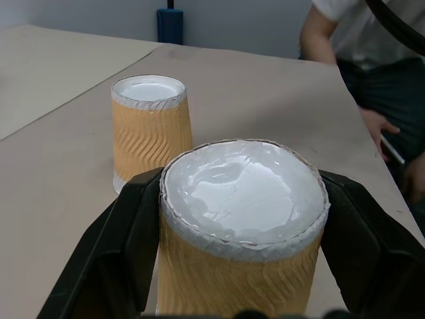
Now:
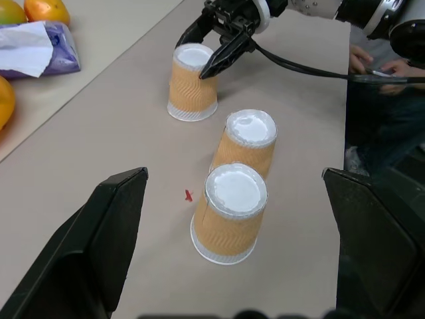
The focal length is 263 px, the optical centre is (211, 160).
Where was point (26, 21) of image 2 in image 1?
out of view
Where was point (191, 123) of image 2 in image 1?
hidden
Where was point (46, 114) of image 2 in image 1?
out of view
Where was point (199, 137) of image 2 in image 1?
hidden
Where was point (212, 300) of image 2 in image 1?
out of view
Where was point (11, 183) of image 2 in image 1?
out of view
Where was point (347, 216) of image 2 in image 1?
on the gripper
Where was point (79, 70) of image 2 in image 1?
out of view
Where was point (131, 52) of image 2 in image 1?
[71, 109]
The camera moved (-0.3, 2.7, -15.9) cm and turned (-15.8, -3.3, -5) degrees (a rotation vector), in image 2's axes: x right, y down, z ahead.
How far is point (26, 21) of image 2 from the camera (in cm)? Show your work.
Match in image 1: out of view, so can't triangulate
Depth: about 43.6 cm
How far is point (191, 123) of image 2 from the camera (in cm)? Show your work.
Match in image 1: hidden, so can't triangulate
Depth: about 36.3 cm
